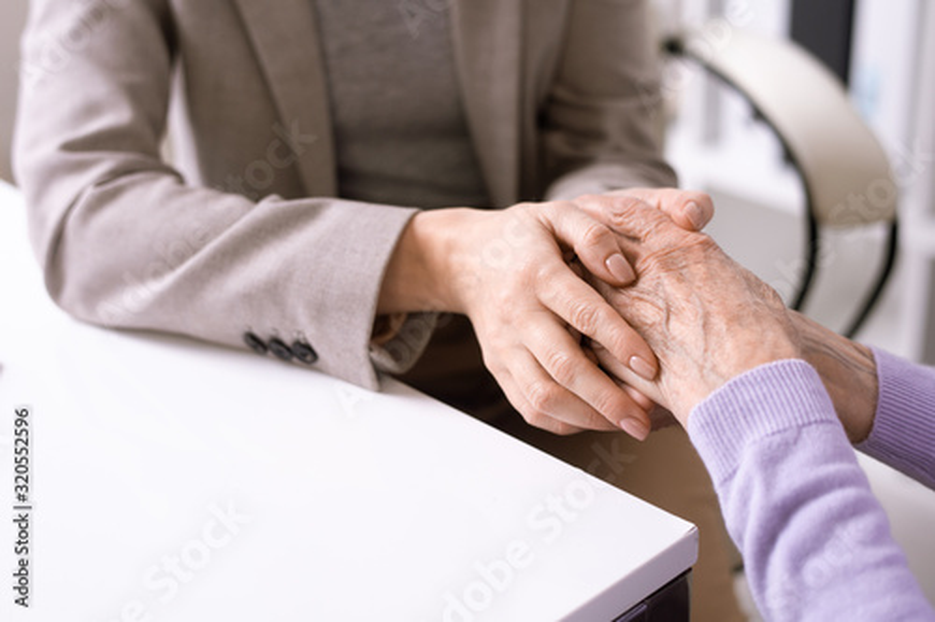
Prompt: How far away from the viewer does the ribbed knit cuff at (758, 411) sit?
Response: 746 millimeters

